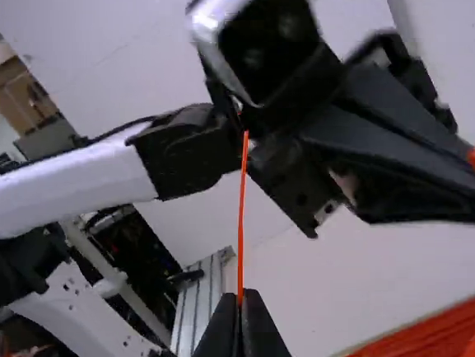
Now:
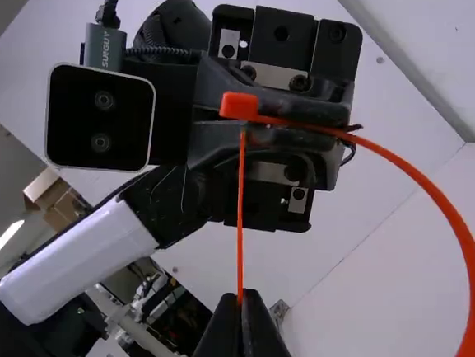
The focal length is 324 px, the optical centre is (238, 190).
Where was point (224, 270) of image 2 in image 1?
[183, 207]
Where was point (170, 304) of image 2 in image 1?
[117, 220]
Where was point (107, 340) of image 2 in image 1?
[70, 264]
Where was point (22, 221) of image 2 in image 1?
out of view
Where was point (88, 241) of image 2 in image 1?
[74, 178]
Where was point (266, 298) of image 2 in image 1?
[216, 242]
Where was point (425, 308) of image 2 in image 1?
[357, 287]
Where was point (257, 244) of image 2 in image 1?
[221, 191]
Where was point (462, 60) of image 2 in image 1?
[466, 71]
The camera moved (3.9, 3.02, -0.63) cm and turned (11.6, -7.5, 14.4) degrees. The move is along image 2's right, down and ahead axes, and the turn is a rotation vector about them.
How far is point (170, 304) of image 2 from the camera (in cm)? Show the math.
Same point in image 1: (117, 220)
Lens distortion: small
Corrected for the turn = (117, 220) rotated by (-11.6, 7.5, -14.4) degrees = (178, 310)
Parallax in x = 178 - 170 = 8 px, too small to triangulate
Estimated depth ≈ 176.8 cm
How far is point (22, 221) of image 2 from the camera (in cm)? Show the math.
Same point in image 1: out of view, so can't triangulate
Estimated depth ≈ 354.5 cm
